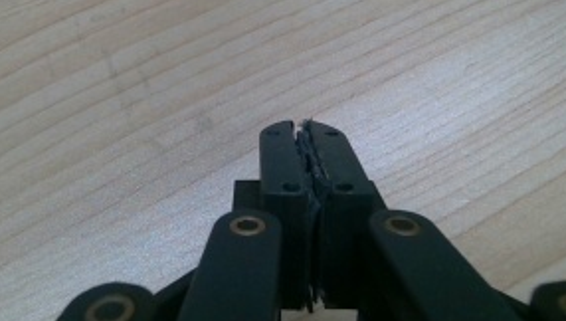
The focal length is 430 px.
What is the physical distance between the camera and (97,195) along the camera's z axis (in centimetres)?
12.4

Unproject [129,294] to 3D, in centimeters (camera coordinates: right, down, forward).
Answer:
(-2.2, 1.9, 6.0)

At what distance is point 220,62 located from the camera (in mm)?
139

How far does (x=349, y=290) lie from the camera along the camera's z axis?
0.08m

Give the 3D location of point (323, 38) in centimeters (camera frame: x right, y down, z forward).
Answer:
(1.3, -4.1, 14.2)

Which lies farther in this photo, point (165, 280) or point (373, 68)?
point (373, 68)

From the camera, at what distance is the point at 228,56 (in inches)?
5.50

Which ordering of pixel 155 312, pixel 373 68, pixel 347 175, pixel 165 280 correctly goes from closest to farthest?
pixel 155 312
pixel 347 175
pixel 165 280
pixel 373 68

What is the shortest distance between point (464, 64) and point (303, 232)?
92 mm

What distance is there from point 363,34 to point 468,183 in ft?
0.19

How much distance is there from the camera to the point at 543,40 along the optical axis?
0.14 metres

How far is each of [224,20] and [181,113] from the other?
3.7cm

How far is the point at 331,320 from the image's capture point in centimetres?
11.6

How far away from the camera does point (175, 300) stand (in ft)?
0.21

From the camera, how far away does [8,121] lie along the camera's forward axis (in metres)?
0.13

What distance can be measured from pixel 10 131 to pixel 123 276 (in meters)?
0.06

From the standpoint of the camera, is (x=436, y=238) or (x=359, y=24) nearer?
(x=436, y=238)

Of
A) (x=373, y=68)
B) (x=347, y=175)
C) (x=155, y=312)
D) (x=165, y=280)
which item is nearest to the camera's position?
(x=155, y=312)

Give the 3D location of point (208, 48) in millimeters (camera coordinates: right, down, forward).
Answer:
(-25, -38, 141)

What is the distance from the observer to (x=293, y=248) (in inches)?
3.12

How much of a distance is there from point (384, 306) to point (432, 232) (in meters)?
0.01
